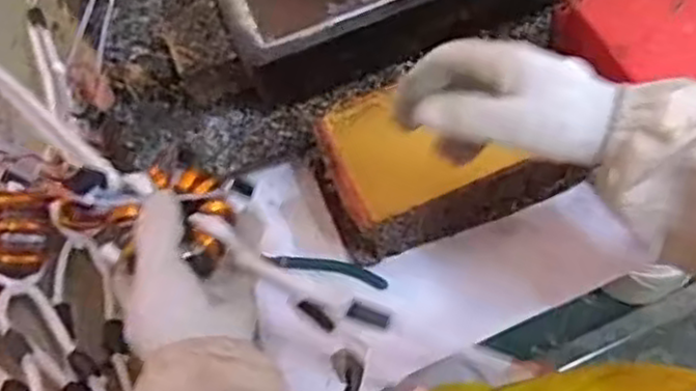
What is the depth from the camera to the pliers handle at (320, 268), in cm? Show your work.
Opposite edges: (268, 257), (388, 285)
Real size parallel to the image plane ≈ 10.7 cm
Size in the image = √((388 − 268)² + (285 − 257)²) = 123 px
Focal length ≈ 760 px
Distance from the camera = focal length × real size / size in the image = 760 × 10.7 / 123 = 66.1 cm
